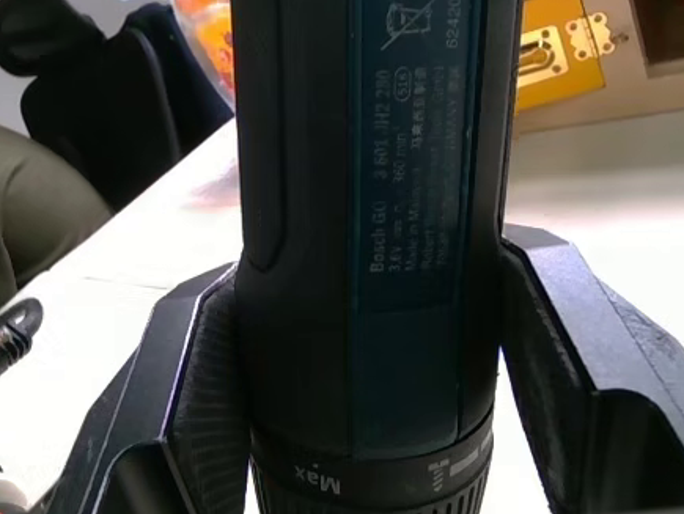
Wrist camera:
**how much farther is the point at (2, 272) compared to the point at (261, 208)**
71.3 cm

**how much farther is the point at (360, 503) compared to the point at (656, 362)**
2.2 cm

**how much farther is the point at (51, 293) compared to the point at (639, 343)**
46.8 cm

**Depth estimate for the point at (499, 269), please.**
7.9 cm

